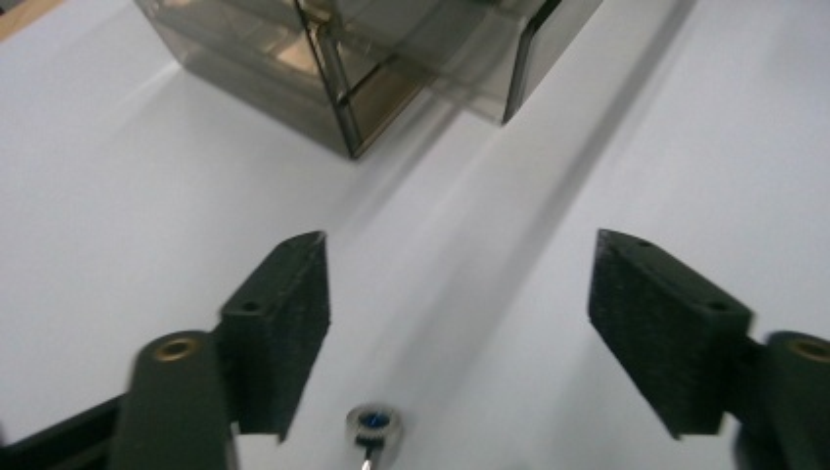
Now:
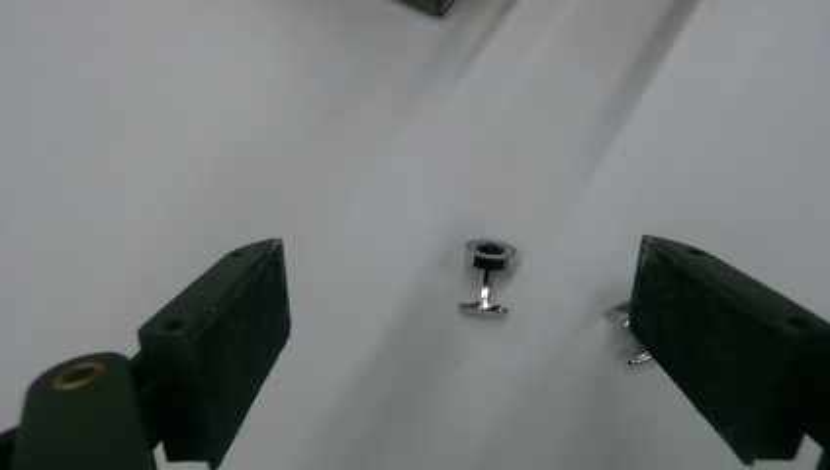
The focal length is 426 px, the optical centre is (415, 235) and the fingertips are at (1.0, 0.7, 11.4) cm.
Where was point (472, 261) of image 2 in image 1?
[351, 436]
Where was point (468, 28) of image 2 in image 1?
[381, 173]
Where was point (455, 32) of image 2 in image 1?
[368, 175]
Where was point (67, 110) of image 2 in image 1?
out of view
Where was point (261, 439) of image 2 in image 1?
out of view
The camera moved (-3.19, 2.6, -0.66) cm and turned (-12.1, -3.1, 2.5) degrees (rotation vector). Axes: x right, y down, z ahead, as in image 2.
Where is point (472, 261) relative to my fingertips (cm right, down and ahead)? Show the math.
In image 1: (351, 436)
Lens distortion: small
Corrected for the turn = (351, 436) rotated by (12.1, 3.1, -2.5) degrees = (384, 336)
Disparity in x = 384 − 472 = -88 px
Pixels from centre = 384 − 415 = -31 px
Depth = (focal length × move right − pixels from centre × move ahead) ÷ disparity = (426 × (-3.19) − (-31) × (-0.66)) ÷ (-88) = (-1358.94 − 20.46) ÷ (-88) = -1379.4 ÷ (-88) = 15.7 cm
Right of the camera = (x − centre x) × depth ÷ focal length = (472 − 415) × 15.7 ÷ 426 = 2.1 cm
Down from the camera = (y − centre y) × depth ÷ focal length = (261 − 235) × 15.7 ÷ 426 = 1.0 cm
Offset = (right, down, depth) − fingertips = (2.1, 1.0, 15.7) − (1.0, 0.7, 11.4) = (1.1, 0.3, 4.3) cm
Is that point where the fingertips would close? no
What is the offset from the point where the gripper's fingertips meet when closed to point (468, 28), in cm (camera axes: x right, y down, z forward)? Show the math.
In image 1: (381, 173)
Lens distortion: small
Corrected for the turn = (381, 173) rotated by (12.1, 3.1, -2.5) degrees = (398, 78)
Disparity in x = 398 − 468 = -70 px
Pixels from centre = 398 − 415 = -17 px
Depth = (focal length × move right − pixels from centre × move ahead) ÷ disparity = (426 × (-3.19) − (-17) × (-0.66)) ÷ (-70) = (-1358.94 − 11.22) ÷ (-70) = -1370.16 ÷ (-70) = 19.6 cm
Right of the camera = (x − centre x) × depth ÷ focal length = (468 − 415) × 19.6 ÷ 426 = 2.4 cm
Down from the camera = (y − centre y) × depth ÷ focal length = (28 − 235) × 19.6 ÷ 426 = -9.5 cm
Offset = (right, down, depth) − fingertips = (2.4, -9.5, 19.6) − (1.0, 0.7, 11.4) = (1.4, -10.2, 8.2) cm
Is that point where the fingertips would close? no
